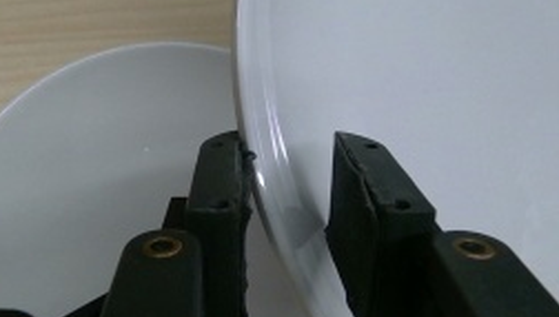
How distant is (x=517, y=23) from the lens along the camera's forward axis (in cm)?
19.0

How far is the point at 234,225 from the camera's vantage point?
7.5 centimetres

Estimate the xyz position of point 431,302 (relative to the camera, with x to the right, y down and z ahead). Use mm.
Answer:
(23, 22, 74)

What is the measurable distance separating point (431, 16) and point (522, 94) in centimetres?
4.8

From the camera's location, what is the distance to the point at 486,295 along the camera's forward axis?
0.062m

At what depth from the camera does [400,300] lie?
7.9 cm

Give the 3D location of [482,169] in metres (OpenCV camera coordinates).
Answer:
(0.070, 0.004, 0.170)

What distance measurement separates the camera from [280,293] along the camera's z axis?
0.196m

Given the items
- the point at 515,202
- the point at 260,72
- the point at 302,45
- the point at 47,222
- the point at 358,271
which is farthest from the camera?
the point at 515,202

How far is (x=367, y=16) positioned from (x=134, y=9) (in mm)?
125

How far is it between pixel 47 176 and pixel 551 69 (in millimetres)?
192

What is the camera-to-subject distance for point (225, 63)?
20.9cm

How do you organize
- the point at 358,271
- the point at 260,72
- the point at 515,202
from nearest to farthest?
the point at 358,271, the point at 260,72, the point at 515,202

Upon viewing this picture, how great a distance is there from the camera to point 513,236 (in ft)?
0.563

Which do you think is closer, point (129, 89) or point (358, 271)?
point (358, 271)

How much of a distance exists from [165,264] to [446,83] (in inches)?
5.21

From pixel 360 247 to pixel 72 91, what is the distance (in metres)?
0.127

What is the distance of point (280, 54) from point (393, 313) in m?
0.072

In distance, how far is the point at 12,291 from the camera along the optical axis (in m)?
0.138

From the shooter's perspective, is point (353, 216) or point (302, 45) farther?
point (302, 45)

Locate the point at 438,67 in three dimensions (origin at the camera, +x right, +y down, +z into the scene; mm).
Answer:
(54, -31, 168)

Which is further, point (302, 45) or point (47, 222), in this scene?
point (47, 222)

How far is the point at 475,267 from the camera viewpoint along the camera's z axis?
0.068 metres
